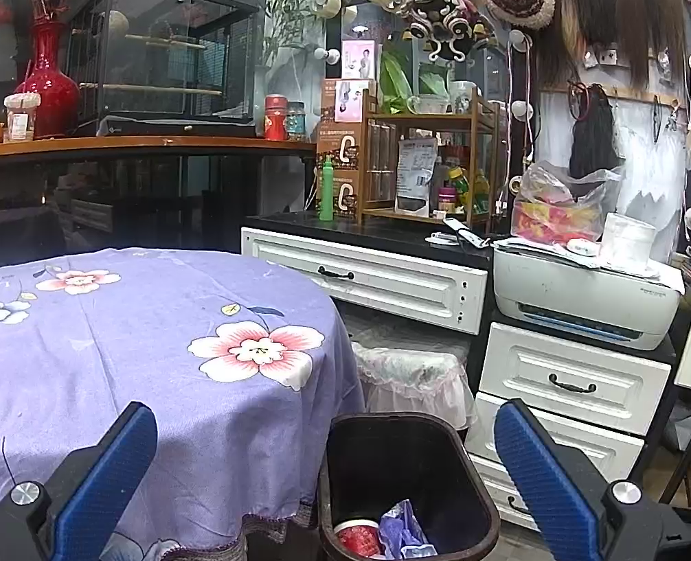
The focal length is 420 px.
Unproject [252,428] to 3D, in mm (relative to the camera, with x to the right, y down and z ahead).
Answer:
(-85, 138, 368)

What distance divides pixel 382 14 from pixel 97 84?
0.98 meters

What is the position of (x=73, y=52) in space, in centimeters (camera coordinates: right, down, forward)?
(-91.4, -78.4, 106.0)

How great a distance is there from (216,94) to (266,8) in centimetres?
46.2

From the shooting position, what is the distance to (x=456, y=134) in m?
1.17

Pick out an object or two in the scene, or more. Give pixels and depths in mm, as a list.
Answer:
- worktop (97, 349): 429 mm
- bin (469, 483): 504 mm

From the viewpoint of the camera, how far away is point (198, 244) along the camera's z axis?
196.2 centimetres

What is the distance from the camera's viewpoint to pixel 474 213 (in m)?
1.10

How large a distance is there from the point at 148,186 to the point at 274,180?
85.0 centimetres

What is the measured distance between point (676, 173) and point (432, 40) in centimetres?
83.2

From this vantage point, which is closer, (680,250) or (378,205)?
(680,250)

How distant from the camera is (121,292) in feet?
2.09

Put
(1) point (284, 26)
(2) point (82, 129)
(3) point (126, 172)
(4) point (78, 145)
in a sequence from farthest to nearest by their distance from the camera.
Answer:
(3) point (126, 172), (1) point (284, 26), (2) point (82, 129), (4) point (78, 145)

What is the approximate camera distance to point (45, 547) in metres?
0.05

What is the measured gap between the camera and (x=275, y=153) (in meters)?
1.58

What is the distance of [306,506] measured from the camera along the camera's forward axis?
1.516 feet

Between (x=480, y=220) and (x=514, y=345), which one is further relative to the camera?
(x=480, y=220)

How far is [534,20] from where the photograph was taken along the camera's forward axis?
92.7 cm
